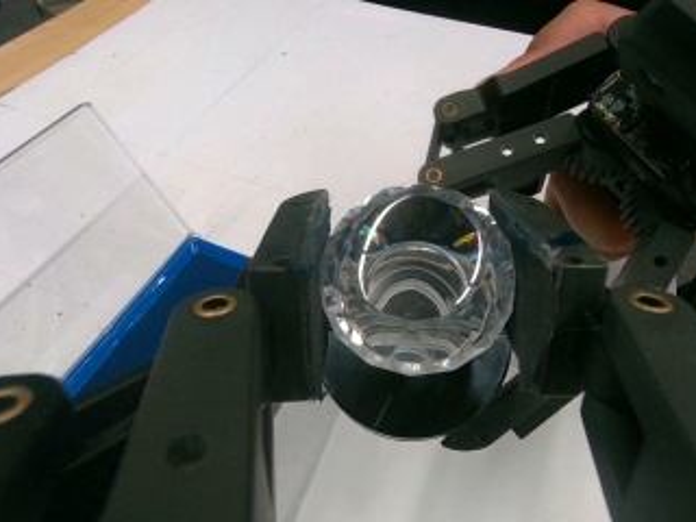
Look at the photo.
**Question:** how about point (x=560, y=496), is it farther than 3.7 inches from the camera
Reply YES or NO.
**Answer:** YES.

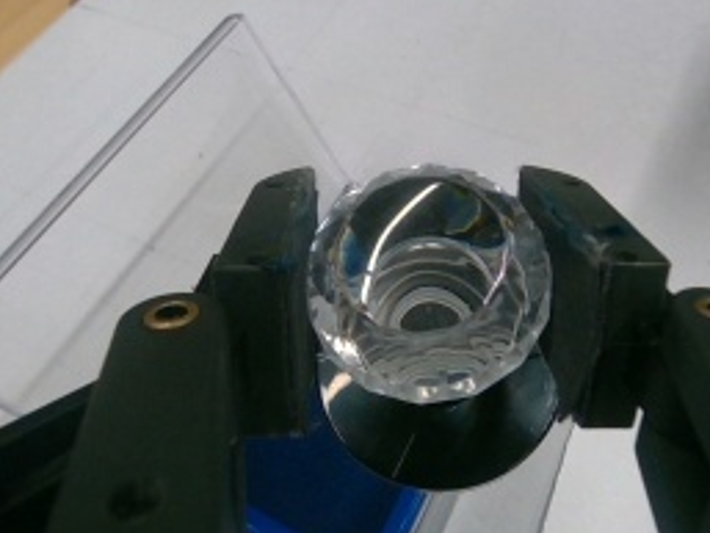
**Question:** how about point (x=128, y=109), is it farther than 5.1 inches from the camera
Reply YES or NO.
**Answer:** YES.

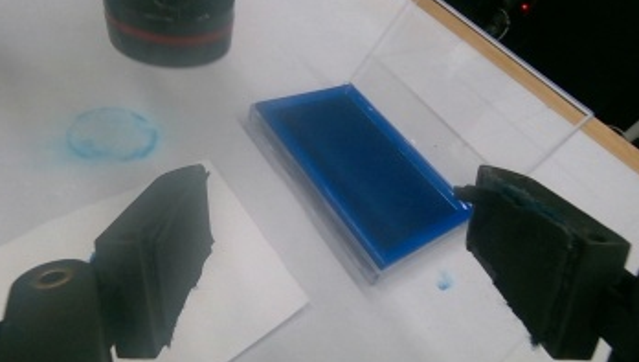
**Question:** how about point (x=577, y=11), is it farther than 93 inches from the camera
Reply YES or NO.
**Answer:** NO.

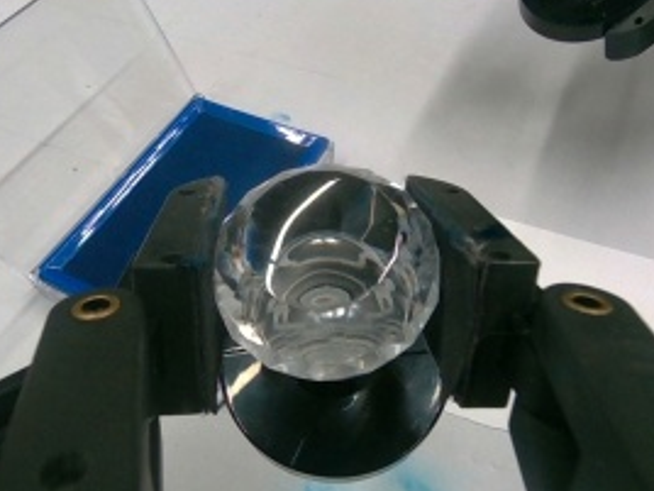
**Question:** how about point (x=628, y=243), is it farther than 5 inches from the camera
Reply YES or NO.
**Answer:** YES.

